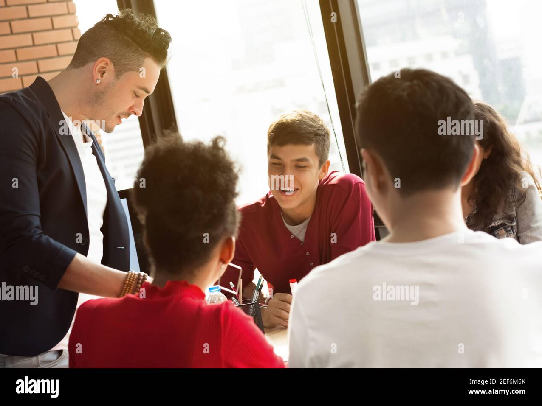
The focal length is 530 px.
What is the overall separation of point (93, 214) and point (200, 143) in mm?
743

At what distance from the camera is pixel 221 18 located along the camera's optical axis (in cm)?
346

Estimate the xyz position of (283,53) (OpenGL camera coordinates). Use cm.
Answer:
(8, 90, -317)

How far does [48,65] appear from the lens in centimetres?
361

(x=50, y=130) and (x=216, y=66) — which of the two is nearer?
(x=50, y=130)

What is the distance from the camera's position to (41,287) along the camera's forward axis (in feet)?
5.12

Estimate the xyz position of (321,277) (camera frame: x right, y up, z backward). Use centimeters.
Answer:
(9, -13, -91)

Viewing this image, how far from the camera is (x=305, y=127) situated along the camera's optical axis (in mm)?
2113

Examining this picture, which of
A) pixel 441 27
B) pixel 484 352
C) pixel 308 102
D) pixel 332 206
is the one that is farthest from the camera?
pixel 308 102

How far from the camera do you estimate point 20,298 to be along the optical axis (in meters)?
1.53

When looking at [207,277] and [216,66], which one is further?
[216,66]

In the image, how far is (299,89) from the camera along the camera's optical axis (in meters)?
3.12

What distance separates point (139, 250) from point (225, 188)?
3.33ft

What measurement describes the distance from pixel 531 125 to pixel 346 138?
904mm

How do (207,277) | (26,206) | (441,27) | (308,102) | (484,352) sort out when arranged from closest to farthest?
(484,352) → (207,277) → (26,206) → (441,27) → (308,102)

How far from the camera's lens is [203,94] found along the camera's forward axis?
3593 mm

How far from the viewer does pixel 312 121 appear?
7.09 feet

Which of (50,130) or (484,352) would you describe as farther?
(50,130)

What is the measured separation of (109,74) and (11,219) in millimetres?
614

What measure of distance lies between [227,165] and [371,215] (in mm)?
1183

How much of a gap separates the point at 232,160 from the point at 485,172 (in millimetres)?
1110

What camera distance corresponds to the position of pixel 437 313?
0.83 metres

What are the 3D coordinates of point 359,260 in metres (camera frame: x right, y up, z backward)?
(0.15, -0.10, -0.88)
